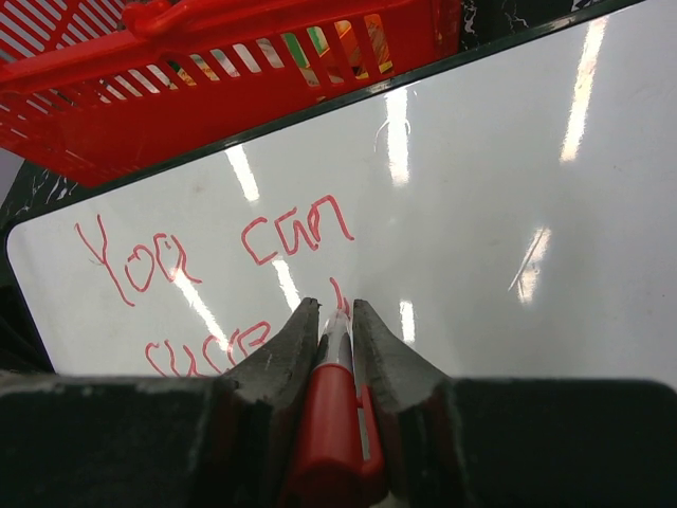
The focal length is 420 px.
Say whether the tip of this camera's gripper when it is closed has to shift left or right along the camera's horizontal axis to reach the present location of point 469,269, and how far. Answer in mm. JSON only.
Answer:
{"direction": "right", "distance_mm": 62}

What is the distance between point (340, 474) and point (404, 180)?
0.509ft

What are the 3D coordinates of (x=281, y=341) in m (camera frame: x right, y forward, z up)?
(-0.015, 0.103, -0.021)

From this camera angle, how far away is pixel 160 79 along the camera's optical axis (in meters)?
0.262

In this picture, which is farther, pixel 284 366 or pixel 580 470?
pixel 284 366

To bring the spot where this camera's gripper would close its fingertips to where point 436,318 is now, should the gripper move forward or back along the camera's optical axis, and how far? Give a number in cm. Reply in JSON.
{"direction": "forward", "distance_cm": 5.9}

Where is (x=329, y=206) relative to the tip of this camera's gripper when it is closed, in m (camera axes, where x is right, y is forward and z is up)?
(-0.005, 0.062, 0.046)

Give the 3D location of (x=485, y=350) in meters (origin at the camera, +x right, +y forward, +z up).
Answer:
(0.070, 0.204, -0.046)

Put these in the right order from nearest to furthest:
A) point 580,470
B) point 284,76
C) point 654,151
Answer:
point 580,470 < point 654,151 < point 284,76

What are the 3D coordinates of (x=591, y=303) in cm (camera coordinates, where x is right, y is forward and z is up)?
(11.3, 18.7, -2.0)

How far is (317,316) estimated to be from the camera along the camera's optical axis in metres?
0.127

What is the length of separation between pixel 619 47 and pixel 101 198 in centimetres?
27.2

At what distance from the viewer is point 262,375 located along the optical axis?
0.081m

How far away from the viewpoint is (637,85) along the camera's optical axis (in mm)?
167

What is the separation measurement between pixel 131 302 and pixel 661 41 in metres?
0.296

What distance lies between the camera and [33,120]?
323 mm

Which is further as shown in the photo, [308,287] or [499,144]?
[308,287]

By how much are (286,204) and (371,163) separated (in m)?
0.050

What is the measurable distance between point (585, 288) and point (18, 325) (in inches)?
13.88

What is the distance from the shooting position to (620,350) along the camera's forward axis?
18.8cm

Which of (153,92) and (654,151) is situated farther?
(153,92)

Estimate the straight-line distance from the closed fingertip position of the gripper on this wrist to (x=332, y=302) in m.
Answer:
0.073

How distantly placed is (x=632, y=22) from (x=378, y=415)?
193mm

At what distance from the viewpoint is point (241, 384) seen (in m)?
0.075

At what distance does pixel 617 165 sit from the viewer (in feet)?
0.571

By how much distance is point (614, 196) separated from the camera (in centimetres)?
17.7

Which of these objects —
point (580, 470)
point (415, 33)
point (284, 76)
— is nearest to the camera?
point (580, 470)
